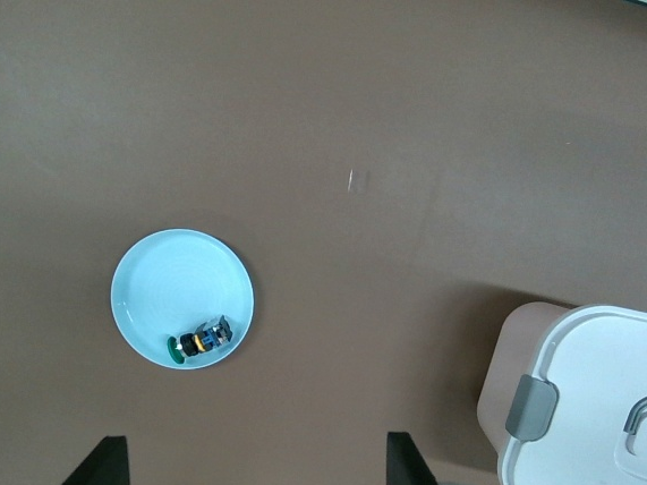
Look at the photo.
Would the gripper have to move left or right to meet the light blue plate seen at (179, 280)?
Left, I think.
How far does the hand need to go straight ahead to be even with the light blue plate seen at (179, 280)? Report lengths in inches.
That'd be 16.4 inches.
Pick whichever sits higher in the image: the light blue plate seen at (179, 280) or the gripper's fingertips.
In the image, the light blue plate seen at (179, 280) appears higher than the gripper's fingertips.
